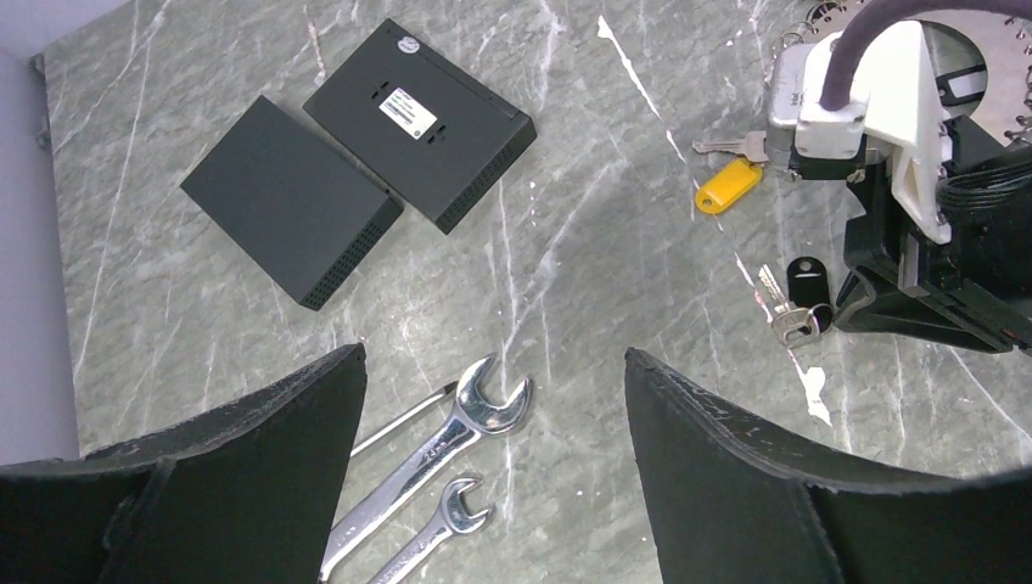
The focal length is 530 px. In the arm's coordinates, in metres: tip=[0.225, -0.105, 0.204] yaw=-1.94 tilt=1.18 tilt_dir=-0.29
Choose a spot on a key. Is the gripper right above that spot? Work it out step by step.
Key: at (746, 146)
Going straight down, the gripper lands at: (563, 410)
Error right in the image ~ 0.125 m
Error up in the image ~ 0.171 m
Image right, in the arm's axes = (cos(yaw), sin(yaw)) = (cos(-1.94), sin(-1.94)) = (-0.361, -0.933)
Image up, in the arm's axes = (-sin(yaw), cos(yaw)) = (0.933, -0.361)
Move = error right * image right + error up * image up = 0.125 * (-0.361, -0.933) + 0.171 * (0.933, -0.361) = (0.114, -0.178) m
Goal = tip + move = (0.225, -0.105) + (0.114, -0.178) = (0.339, -0.283) m
Length of the move = sqrt(0.114**2 + (-0.178)**2) = 0.211 m
Lined up (within 0.02 m)? 0.211 >= 0.02, so no
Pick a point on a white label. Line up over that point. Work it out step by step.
White label: at (399, 106)
Going straight down, the gripper lands at: (563, 410)
Error right in the image ~ -0.117 m
Error up in the image ~ 0.219 m
Image right, in the arm's axes = (cos(yaw), sin(yaw)) = (cos(-1.94), sin(-1.94)) = (-0.361, -0.933)
Image up, in the arm's axes = (-sin(yaw), cos(yaw)) = (0.933, -0.361)
Move = error right * image right + error up * image up = -0.117 * (-0.361, -0.933) + 0.219 * (0.933, -0.361) = (0.247, 0.030) m
Goal = tip + move = (0.225, -0.105) + (0.247, 0.030) = (0.472, -0.075) m
Length of the move = sqrt(0.247**2 + 0.030**2) = 0.249 m
Lined up before the move (within 0.02 m)? 0.249 >= 0.02, so no
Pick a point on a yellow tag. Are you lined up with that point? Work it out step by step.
Yellow tag: at (736, 179)
Going straight down, the gripper lands at: (563, 410)
Error right in the image ~ 0.116 m
Error up in the image ~ 0.146 m
Image right, in the arm's axes = (cos(yaw), sin(yaw)) = (cos(-1.94), sin(-1.94)) = (-0.361, -0.933)
Image up, in the arm's axes = (-sin(yaw), cos(yaw)) = (0.933, -0.361)
Move = error right * image right + error up * image up = 0.116 * (-0.361, -0.933) + 0.146 * (0.933, -0.361) = (0.094, -0.161) m
Goal = tip + move = (0.225, -0.105) + (0.094, -0.161) = (0.319, -0.266) m
Length of the move = sqrt(0.094**2 + (-0.161)**2) = 0.186 m
Lined up (within 0.02 m)? 0.186 >= 0.02, so no
